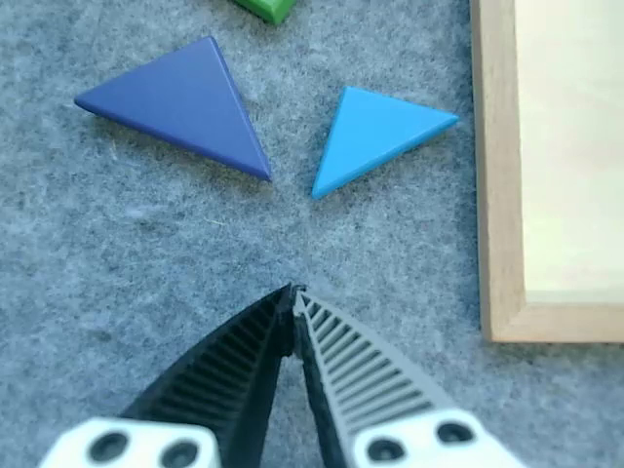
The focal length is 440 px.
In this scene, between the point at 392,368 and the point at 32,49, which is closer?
the point at 392,368

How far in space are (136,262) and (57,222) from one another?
29mm

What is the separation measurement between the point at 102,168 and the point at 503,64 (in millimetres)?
125

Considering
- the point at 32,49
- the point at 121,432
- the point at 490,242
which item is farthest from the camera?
the point at 32,49

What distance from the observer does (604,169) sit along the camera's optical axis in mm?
127

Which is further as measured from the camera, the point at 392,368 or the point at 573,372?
the point at 573,372

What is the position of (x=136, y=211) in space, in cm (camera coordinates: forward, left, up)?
(13.9, 5.5, 0.7)

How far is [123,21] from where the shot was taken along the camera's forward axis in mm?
144

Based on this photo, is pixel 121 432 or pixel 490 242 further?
pixel 490 242

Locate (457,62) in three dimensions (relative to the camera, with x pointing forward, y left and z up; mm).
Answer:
(134, -45, 52)

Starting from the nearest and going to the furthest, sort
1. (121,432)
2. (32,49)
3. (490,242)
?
(121,432) < (490,242) < (32,49)

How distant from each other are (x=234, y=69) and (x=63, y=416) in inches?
4.69

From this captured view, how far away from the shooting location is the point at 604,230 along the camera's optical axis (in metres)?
0.126

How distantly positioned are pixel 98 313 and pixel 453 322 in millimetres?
108

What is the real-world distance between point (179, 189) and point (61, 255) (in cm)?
4.3

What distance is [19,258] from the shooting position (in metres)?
0.140

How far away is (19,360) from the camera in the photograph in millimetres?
137

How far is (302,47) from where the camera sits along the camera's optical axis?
13.8 cm

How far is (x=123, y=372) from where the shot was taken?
0.441ft

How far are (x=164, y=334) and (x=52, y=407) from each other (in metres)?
0.041

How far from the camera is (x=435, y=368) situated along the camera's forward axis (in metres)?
0.129

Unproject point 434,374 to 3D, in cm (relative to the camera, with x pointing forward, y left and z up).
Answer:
(12.9, -3.6, -4.1)

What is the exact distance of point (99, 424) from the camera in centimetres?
7.3
